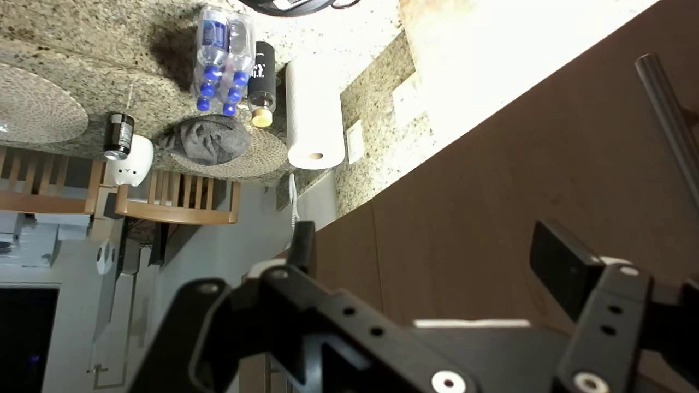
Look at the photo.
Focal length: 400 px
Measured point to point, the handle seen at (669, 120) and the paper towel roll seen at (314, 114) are 34.5 in apart.
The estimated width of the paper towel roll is 6.1 in.
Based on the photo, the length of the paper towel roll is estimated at 12.7 in.
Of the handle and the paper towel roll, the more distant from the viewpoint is the paper towel roll.
